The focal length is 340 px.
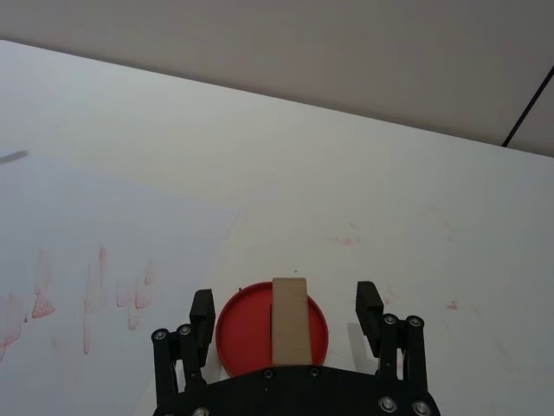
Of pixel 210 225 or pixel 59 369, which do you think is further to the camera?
pixel 210 225

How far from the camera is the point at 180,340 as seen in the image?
144 millimetres

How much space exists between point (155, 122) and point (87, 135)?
2.48 inches

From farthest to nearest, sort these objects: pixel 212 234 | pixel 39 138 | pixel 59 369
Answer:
pixel 39 138 > pixel 212 234 > pixel 59 369

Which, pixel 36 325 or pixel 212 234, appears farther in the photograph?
pixel 212 234

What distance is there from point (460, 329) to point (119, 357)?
0.206m

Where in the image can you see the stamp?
(291, 319)

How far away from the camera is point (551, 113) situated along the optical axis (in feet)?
1.077

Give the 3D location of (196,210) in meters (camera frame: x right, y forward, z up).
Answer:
(-0.061, 0.267, -0.001)

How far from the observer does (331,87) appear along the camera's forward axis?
0.370 metres

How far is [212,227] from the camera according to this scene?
25.6 cm

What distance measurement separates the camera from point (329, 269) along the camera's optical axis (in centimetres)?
23.9

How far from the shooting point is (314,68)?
1.184 ft

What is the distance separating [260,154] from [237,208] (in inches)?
2.77

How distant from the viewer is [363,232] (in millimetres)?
264

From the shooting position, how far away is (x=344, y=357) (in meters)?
0.197

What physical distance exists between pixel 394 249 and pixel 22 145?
1.083ft

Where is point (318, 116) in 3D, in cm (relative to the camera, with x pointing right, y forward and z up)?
(4.6, 36.8, 9.9)
